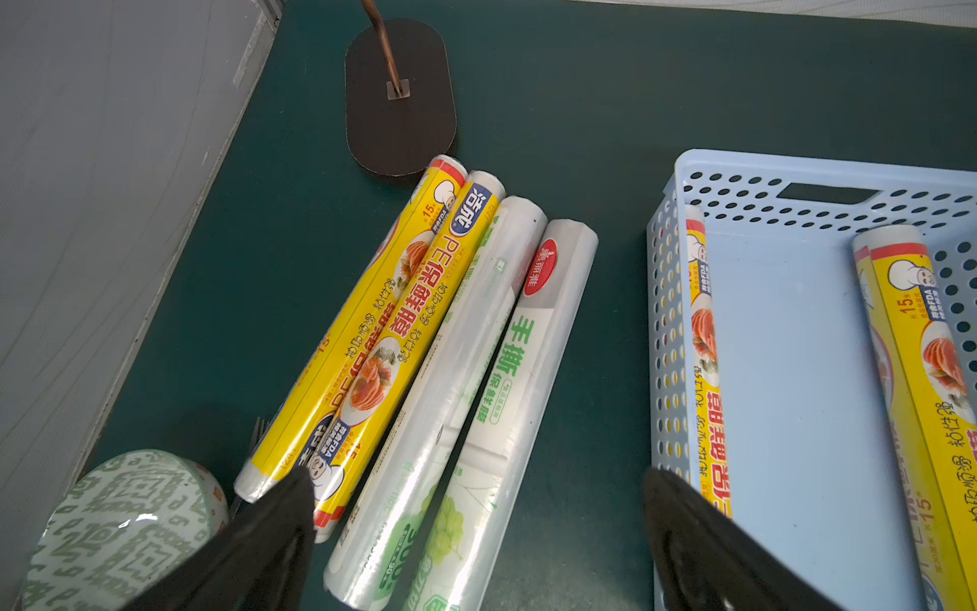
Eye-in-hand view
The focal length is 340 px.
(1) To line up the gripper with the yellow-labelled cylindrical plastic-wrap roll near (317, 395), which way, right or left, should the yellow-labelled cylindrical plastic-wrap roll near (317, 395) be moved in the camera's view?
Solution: right
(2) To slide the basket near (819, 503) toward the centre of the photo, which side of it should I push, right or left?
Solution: right
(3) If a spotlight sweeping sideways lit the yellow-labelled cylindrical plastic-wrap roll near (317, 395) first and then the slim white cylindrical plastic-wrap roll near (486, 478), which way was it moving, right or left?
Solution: right
